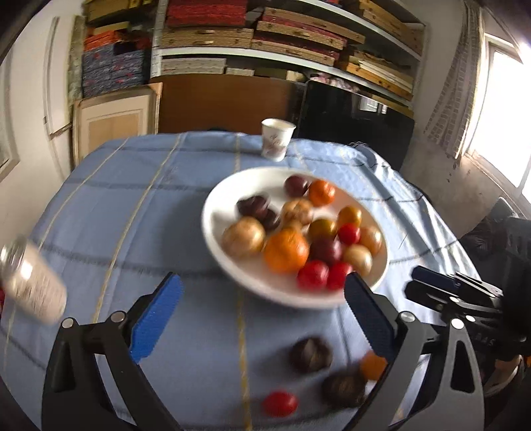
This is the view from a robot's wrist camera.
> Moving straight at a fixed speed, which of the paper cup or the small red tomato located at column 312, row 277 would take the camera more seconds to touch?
The paper cup.
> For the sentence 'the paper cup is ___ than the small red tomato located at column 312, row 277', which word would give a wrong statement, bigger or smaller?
Smaller.
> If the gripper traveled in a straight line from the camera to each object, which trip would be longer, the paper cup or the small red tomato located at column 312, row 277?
The paper cup.
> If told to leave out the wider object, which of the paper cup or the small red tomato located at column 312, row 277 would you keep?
The small red tomato.
